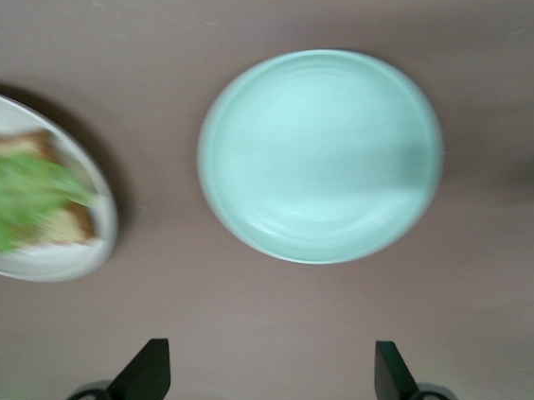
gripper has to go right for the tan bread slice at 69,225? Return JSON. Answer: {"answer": false}
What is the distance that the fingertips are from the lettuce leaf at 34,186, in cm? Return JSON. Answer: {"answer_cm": 29.6}
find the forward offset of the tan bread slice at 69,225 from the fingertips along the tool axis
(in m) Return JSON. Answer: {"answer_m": 0.194}
